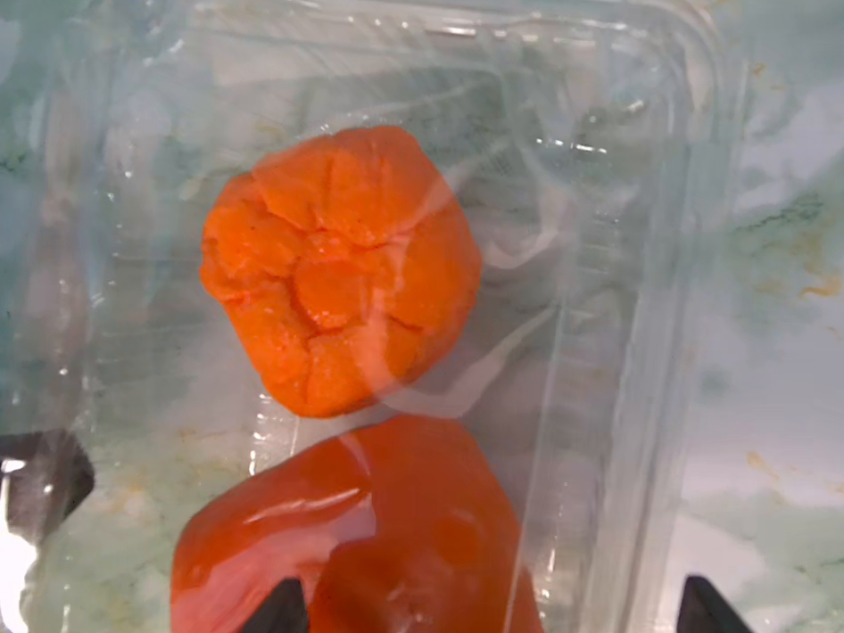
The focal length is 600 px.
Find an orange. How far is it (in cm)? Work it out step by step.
Pixel: (344, 262)
Opposite edges: (276, 153), (413, 379)
Size in the image = sqrt((413 - 276)^2 + (379 - 153)^2) = 264 px
Actual size: about 5.9 cm
Depth = focal length * actual size / size in the image = 600 * 5.9 / 264 = 13.4 cm
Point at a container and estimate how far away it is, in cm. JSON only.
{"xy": [564, 94], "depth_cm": 17.6}
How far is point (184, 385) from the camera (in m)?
0.194
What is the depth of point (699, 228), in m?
0.166
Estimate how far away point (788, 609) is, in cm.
15.6
